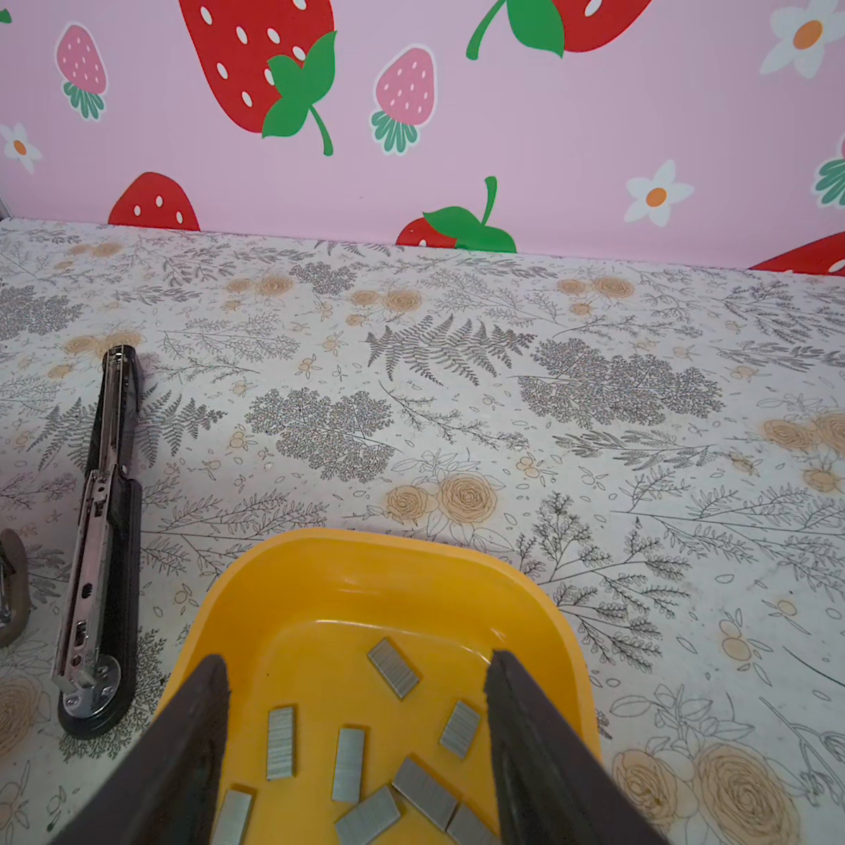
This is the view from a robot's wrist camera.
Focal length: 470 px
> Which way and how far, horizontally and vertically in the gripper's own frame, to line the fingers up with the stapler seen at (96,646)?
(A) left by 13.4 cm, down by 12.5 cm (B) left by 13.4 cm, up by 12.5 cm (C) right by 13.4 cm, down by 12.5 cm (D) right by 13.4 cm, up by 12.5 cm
(A) left by 13.4 cm, down by 12.5 cm
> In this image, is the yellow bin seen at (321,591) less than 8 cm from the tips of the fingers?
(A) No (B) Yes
(A) No
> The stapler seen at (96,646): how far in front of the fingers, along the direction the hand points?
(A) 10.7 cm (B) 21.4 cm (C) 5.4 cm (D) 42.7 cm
(A) 10.7 cm
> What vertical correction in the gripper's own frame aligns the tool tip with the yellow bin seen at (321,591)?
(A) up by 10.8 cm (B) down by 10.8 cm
(B) down by 10.8 cm
